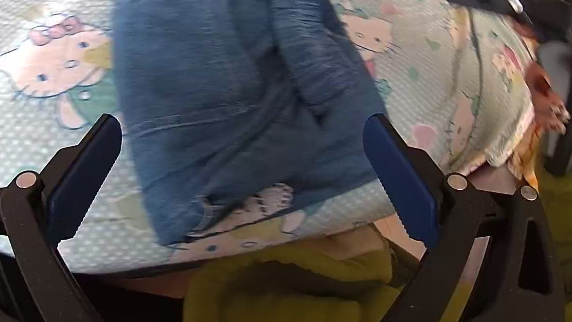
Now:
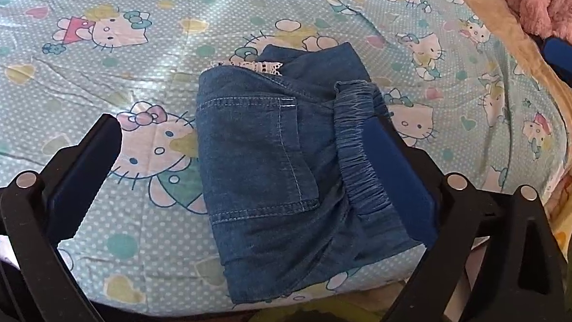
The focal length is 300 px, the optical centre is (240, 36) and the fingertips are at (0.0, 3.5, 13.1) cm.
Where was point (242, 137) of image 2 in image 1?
[162, 28]
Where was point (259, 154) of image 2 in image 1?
[183, 46]
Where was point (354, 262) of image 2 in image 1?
[313, 193]
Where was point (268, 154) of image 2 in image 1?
[194, 45]
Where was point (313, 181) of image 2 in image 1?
[252, 74]
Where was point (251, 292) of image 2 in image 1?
[183, 230]
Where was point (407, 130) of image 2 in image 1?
[364, 43]
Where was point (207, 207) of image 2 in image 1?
[122, 121]
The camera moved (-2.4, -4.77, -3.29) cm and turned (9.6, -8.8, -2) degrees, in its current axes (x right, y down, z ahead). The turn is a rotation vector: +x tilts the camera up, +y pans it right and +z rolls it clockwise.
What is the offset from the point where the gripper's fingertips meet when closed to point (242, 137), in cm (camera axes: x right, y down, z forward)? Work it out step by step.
Match in image 1: (162, 28)
Lens distortion: small
Corrected for the turn = (162, 28) rotated by (-9.6, 8.8, 2) degrees = (209, 76)
Disparity in y = 76 − 137 = -61 px
Pixels from centre = 76 − 36 = 40 px
Depth = (focal length × move down − pixels from centre × move ahead) / disparity = (300 × (-4.77) − 40 × (-3.29)) / (-61) = (-1431 − (-131.6)) / (-61) = -1299.4 / (-61) = 21.3 cm
Right of the camera ≈ 0.2 cm
Down from the camera ≈ 7.4 cm
Offset = (right, down, depth) − fingertips = (0.2, 7.4, 21.3) − (0.0, 3.5, 13.1) = (0.2, 3.9, 8.2) cm
If I closed now, would that point be between the fingertips? no
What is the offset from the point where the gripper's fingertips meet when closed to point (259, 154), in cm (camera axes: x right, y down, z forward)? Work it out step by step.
Match in image 1: (183, 46)
Lens distortion: too large to triangulate
Estimated depth ≈ 20.4 cm
Right of the camera ≈ 1.4 cm
Down from the camera ≈ 8.5 cm
Offset = (right, down, depth) − fingertips = (1.4, 8.5, 20.4) − (0.0, 3.5, 13.1) = (1.4, 5.0, 7.3) cm
If I closed now, would that point be between the fingertips? no
